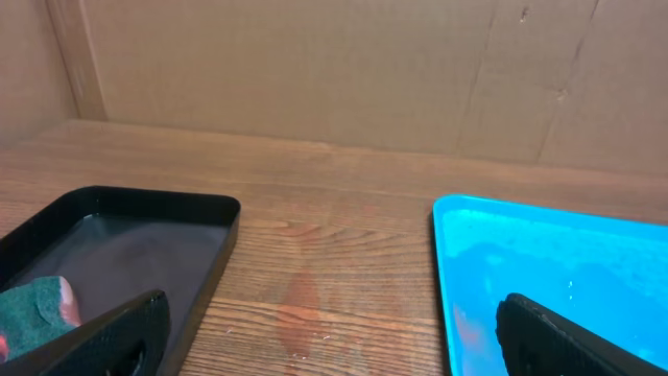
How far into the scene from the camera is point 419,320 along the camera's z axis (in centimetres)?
29.6

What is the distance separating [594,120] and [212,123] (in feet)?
2.211

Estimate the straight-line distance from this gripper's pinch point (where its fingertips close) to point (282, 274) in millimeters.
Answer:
248

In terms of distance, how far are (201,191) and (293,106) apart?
24.1cm

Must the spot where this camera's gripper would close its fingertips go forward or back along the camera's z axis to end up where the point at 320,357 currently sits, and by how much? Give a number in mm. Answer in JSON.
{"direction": "forward", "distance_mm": 165}

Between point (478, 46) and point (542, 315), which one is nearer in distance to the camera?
point (542, 315)

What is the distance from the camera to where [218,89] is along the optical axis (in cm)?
60.5

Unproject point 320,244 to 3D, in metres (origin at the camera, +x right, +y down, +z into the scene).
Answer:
(-0.016, 0.061, 0.373)

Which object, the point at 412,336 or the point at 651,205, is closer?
the point at 412,336

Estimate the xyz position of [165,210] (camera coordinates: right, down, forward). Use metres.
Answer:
(-0.187, 0.024, 0.372)

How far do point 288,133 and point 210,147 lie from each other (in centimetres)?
14.2

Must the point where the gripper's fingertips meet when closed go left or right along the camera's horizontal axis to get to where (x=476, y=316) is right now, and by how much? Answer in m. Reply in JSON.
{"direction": "right", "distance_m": 0.126}

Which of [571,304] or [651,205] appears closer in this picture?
[571,304]

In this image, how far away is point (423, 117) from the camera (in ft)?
1.947

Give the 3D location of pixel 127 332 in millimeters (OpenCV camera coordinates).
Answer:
(-48, 33, 77)

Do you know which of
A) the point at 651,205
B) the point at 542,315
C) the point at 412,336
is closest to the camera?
the point at 542,315

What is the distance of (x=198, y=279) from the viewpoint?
0.314 m

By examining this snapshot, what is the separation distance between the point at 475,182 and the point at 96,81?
692mm

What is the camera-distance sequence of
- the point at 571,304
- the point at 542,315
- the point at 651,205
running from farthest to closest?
the point at 651,205, the point at 571,304, the point at 542,315

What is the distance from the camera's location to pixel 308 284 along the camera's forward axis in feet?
1.062

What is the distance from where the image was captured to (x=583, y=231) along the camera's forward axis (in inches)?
16.64

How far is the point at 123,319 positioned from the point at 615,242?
1.680ft

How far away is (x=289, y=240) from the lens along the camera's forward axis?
14.84 inches

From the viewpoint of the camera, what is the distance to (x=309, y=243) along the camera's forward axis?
374mm

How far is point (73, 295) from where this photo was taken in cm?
29.0

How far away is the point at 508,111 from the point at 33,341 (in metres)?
0.652

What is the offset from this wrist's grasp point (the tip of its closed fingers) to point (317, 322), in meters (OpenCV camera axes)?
(-0.014, 0.079, 0.192)
